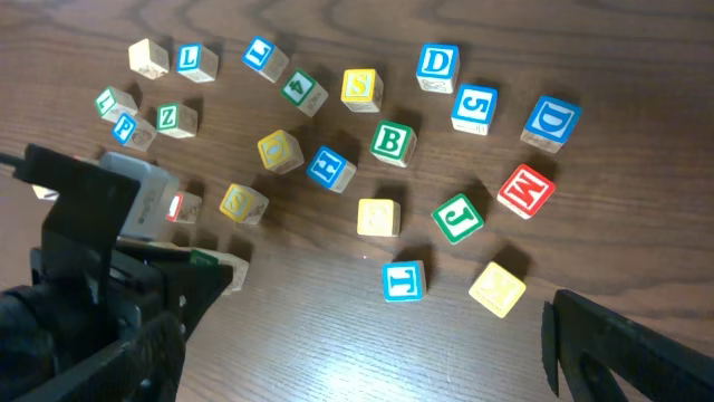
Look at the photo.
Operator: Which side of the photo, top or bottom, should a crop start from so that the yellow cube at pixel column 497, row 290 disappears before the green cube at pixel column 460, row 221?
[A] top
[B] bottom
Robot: [B] bottom
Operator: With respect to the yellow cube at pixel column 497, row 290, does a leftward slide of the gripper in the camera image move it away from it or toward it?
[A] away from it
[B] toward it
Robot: [A] away from it
